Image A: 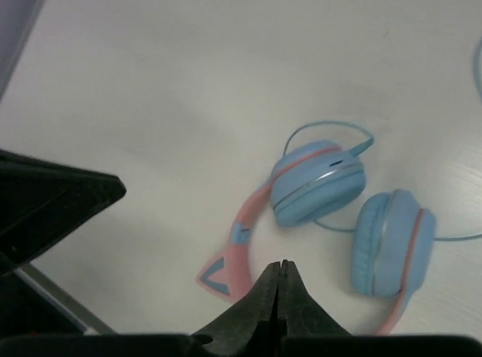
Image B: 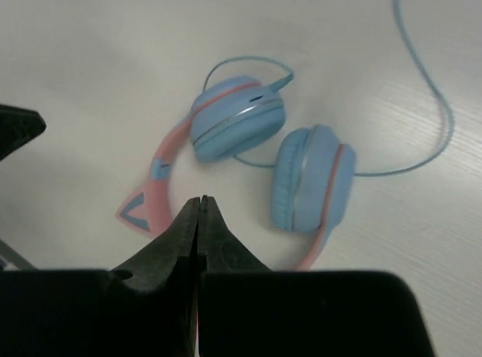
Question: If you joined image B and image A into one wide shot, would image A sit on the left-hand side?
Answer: yes

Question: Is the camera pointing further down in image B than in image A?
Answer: yes

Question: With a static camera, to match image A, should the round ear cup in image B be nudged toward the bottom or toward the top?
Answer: toward the bottom

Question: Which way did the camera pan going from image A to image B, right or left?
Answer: right

